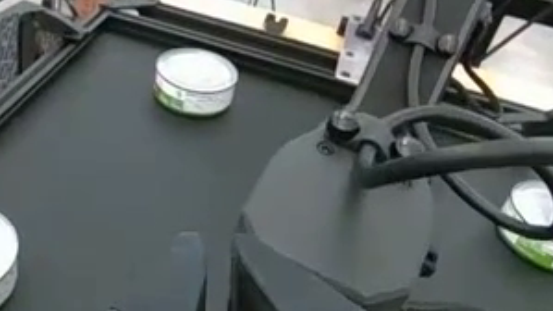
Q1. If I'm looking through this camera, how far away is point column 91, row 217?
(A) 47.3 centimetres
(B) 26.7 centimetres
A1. (A) 47.3 centimetres

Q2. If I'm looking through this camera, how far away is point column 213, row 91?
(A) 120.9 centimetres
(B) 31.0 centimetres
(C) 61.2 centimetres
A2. (C) 61.2 centimetres

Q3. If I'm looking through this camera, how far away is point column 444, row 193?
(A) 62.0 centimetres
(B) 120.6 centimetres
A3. (A) 62.0 centimetres

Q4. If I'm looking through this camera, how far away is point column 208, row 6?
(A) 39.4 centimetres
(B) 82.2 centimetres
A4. (B) 82.2 centimetres

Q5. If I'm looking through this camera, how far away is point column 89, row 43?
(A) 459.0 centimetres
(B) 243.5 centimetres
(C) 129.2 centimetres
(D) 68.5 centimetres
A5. (D) 68.5 centimetres

